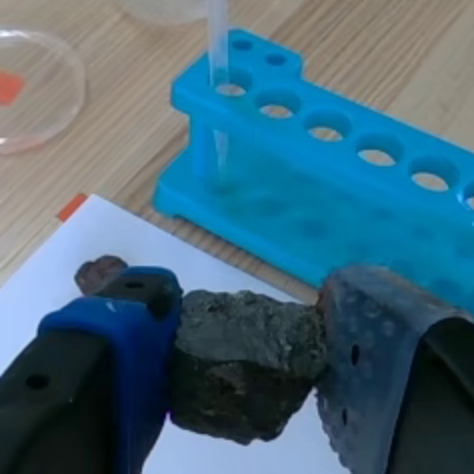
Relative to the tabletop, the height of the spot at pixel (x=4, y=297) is 0 mm.
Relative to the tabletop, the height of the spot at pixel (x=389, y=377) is 174 mm.
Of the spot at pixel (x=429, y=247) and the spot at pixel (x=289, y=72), the spot at pixel (x=429, y=247) is lower.
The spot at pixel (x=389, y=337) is 178 mm above the tabletop.
